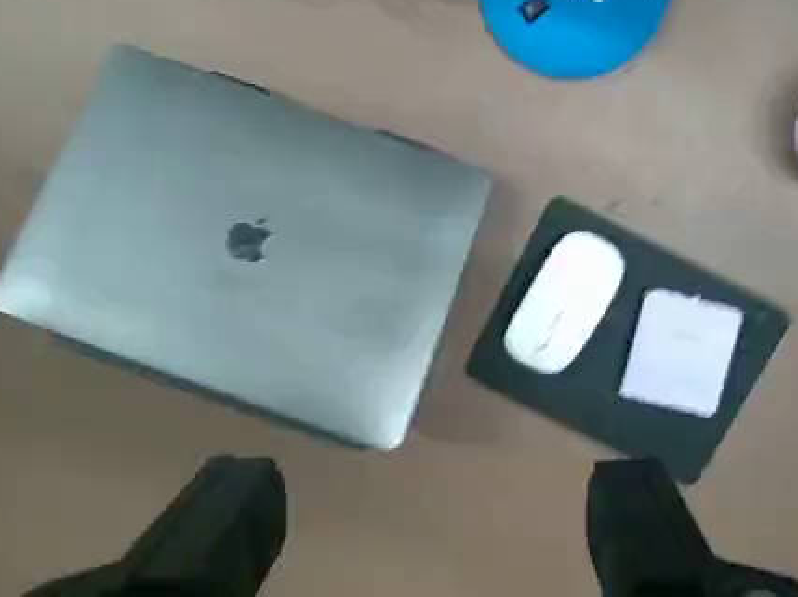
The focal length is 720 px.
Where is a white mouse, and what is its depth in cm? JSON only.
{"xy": [571, 294], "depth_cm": 53.7}
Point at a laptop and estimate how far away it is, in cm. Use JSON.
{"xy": [244, 244], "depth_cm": 50.8}
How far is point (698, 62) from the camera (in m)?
0.531
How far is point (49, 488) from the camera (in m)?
0.621
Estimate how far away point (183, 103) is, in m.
0.523
